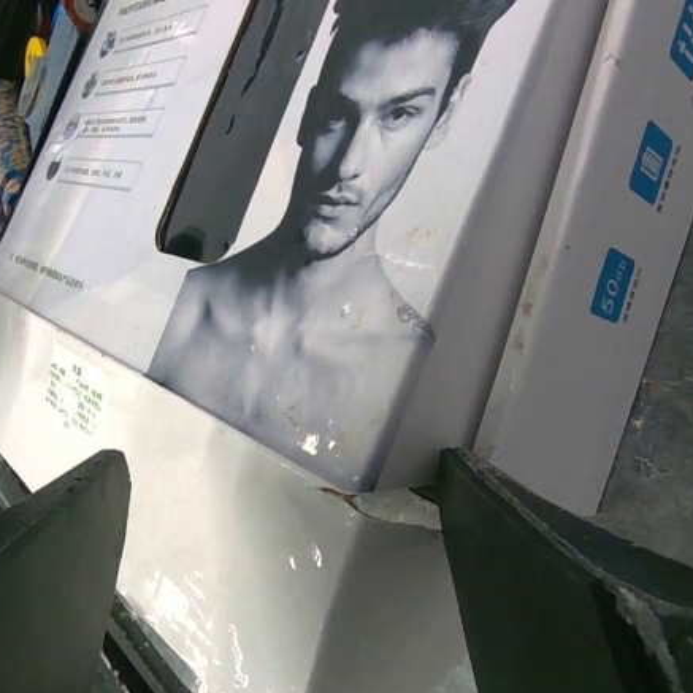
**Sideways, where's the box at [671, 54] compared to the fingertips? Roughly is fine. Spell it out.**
Nine centimetres to the right.

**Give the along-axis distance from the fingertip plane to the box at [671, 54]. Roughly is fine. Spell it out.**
Seven centimetres.

